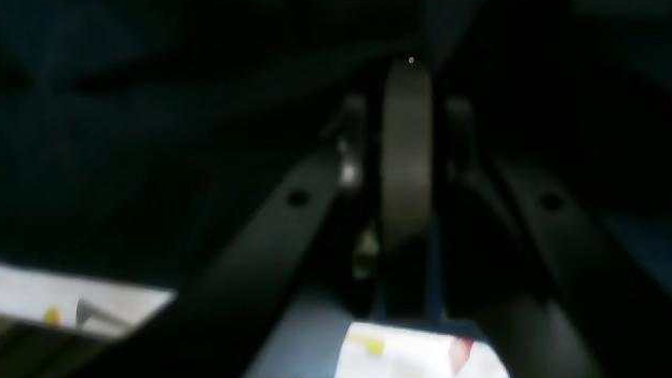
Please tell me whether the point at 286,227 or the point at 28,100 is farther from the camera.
the point at 28,100
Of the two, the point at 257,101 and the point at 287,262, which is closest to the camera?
the point at 287,262
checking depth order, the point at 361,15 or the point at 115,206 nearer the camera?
the point at 361,15
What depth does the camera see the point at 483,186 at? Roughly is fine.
approximately 88 millimetres
